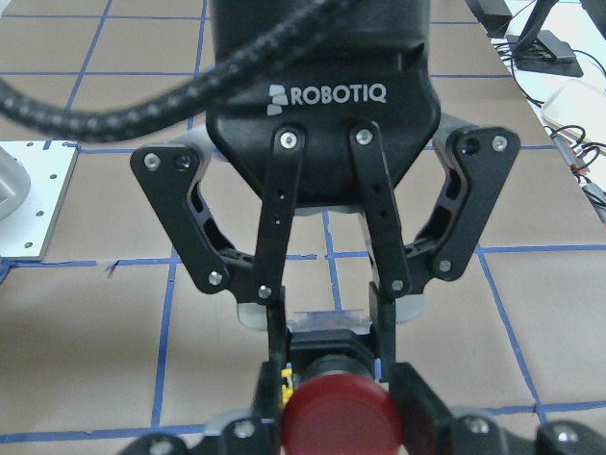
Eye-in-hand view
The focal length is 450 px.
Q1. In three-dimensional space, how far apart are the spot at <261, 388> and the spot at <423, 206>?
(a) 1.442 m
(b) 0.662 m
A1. (b) 0.662 m

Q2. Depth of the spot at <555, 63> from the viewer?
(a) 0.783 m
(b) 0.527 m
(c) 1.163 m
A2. (c) 1.163 m

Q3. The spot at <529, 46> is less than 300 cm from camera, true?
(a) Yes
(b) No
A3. (a) Yes

